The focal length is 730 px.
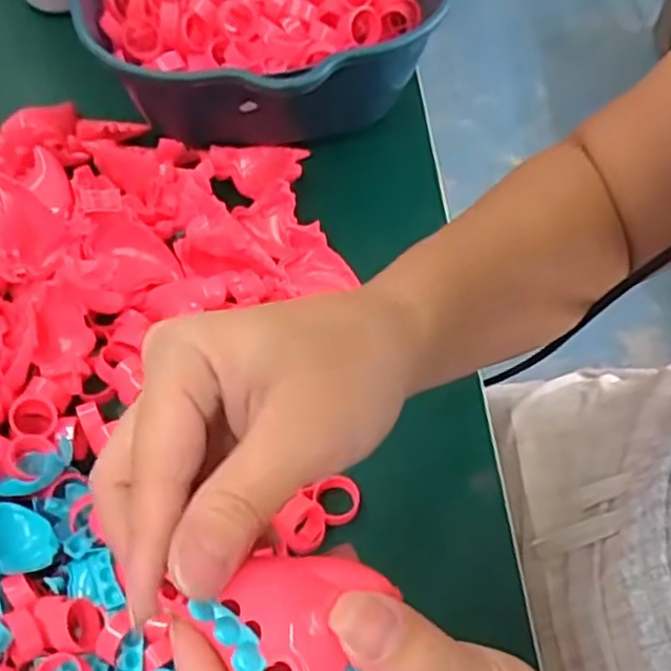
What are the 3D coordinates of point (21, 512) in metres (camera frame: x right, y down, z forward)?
(-0.167, 0.095, 0.374)

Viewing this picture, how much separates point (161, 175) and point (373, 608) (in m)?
0.39

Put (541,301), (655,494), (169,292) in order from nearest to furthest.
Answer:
1. (541,301)
2. (655,494)
3. (169,292)

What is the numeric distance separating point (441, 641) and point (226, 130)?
0.42 meters

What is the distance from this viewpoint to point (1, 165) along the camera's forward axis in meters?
0.51

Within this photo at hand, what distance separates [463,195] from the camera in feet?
5.42

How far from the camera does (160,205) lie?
501 millimetres

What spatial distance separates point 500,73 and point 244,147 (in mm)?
1372

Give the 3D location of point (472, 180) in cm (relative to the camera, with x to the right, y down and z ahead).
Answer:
(30.0, -33.0, 169.1)

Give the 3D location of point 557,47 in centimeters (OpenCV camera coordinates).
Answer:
(51.5, -65.5, 183.7)

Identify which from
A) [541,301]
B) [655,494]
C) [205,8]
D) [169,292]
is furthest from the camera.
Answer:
[205,8]

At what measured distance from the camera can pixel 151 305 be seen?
45.8 centimetres

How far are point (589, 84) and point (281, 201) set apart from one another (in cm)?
151.4

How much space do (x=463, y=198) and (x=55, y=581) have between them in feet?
4.69

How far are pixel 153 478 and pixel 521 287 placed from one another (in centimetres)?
18.1

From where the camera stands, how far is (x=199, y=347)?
213mm

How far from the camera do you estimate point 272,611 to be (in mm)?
189

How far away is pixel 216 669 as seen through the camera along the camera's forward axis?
0.20 meters

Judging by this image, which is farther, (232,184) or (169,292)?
(232,184)

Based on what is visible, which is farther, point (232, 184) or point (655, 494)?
point (232, 184)

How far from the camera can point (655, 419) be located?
43.2 centimetres

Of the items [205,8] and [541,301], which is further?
[205,8]

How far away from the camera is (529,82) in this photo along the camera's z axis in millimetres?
1771
